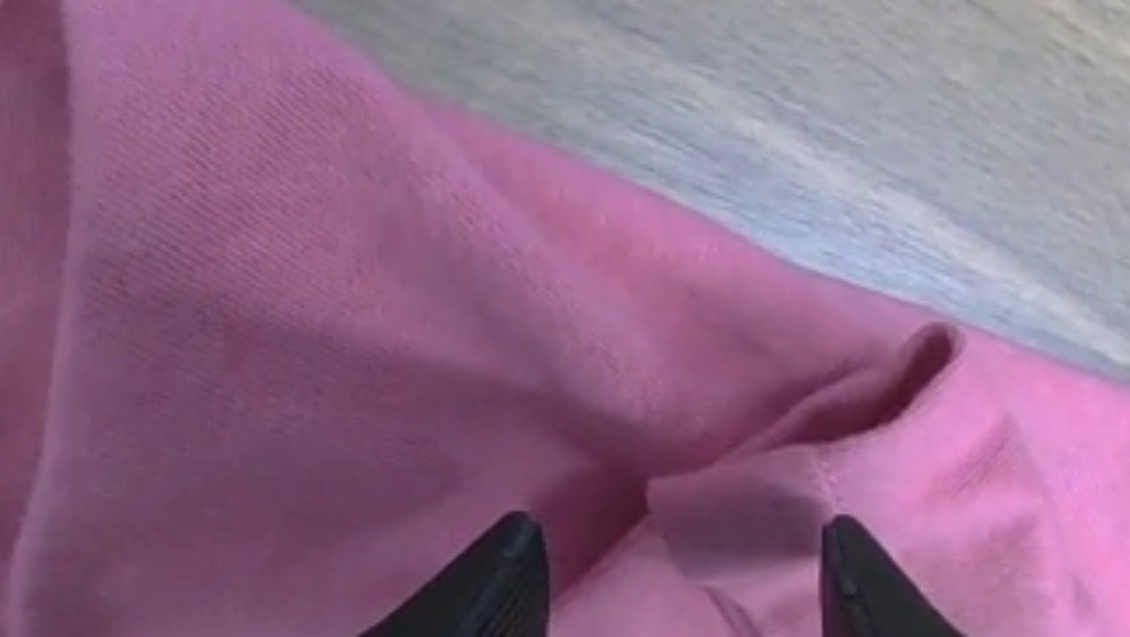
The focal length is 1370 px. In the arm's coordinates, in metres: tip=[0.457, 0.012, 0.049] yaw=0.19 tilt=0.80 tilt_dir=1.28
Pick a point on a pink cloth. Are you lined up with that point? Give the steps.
Pink cloth: pixel (99, 341)
Spot straight below the gripper: (594, 488)
Gap right in the image ≈ -0.056 m
Gap up in the image ≈ 0.023 m
Image right, in the arm's axes = (cos(yaw), sin(yaw)) = (cos(0.19), sin(0.19)) = (0.982, 0.189)
Image up, in the arm's axes = (-sin(yaw), cos(yaw)) = (-0.189, 0.982)
Move = gap right * image right + gap up * image up = -0.056 * (0.982, 0.189) + 0.023 * (-0.189, 0.982) = (-0.059, 0.012) m
Target = tip + move = (0.457, 0.012) + (-0.059, 0.012) = (0.398, 0.024) m
Distance to move = sqrt((-0.059)^2 + 0.012^2) = 0.060 m
Lined up (within 0.02 m)? 0.060 >= 0.02, so no
